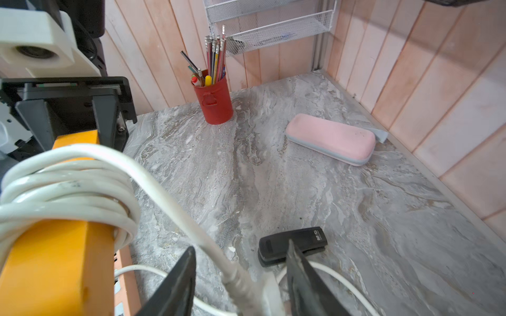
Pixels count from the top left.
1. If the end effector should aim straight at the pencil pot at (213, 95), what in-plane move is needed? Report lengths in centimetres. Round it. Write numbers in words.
left eight centimetres and up one centimetre
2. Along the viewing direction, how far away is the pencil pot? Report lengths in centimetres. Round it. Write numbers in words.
forty-five centimetres
